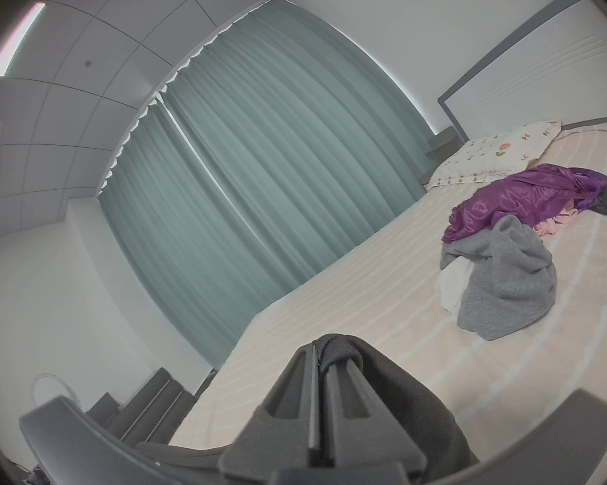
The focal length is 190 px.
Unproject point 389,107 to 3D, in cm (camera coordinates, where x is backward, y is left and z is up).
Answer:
(-122.0, -66.8, 109.5)

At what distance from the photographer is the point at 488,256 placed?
0.748 feet

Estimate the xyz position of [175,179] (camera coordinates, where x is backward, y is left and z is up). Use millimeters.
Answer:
(-1548, 1225, 605)

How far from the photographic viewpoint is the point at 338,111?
4.155ft

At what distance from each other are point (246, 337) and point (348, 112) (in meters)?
1.729

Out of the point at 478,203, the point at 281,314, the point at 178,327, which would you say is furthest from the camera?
the point at 178,327

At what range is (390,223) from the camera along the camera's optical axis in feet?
3.404

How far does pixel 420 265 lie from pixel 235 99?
1.823m

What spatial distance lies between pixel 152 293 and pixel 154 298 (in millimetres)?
78

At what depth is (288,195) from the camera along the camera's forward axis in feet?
4.713

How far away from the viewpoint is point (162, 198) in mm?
1607

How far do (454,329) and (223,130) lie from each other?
1863 millimetres

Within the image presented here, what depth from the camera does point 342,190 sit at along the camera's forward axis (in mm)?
1377

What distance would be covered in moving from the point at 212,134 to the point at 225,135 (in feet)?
0.462

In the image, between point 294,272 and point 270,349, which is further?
point 294,272

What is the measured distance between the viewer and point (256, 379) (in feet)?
1.726

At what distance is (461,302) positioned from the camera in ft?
0.809

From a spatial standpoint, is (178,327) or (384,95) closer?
(384,95)

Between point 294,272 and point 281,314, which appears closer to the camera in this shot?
point 281,314

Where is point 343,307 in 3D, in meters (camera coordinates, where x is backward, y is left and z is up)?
(-0.595, -0.133, -0.216)

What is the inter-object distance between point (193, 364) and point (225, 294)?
1.124 m

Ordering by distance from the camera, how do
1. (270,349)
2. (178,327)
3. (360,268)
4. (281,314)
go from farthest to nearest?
1. (178,327)
2. (281,314)
3. (360,268)
4. (270,349)

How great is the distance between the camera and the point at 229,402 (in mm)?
478
